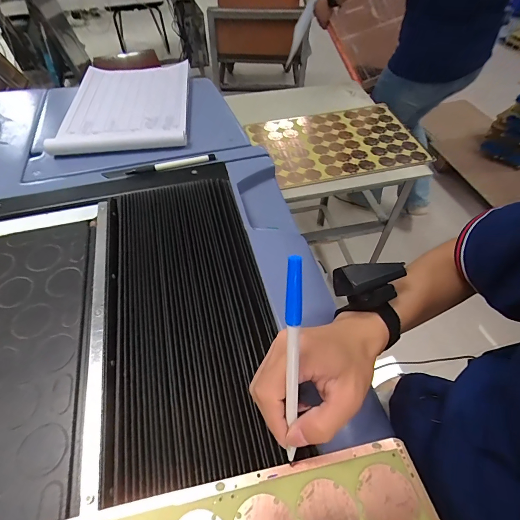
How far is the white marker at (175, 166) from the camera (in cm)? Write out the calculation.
Edges: (125, 173), (215, 157)
Real size across the line of sight ≈ 14.3 cm
Size in the image = √((215 − 125)² + (173 − 157)²) = 91 px
Focal length ≈ 310 px
Distance = focal length × real size / size in the image = 310 × 14.3 / 91 = 48.7 cm
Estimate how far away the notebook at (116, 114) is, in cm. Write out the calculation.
Edges: (43, 142), (187, 133)
Real size across the line of sight ≈ 27.3 cm
Size in the image = √((187 − 43)² + (142 − 133)²) = 144 px
Distance = focal length × real size / size in the image = 310 × 27.3 / 144 = 58.8 cm
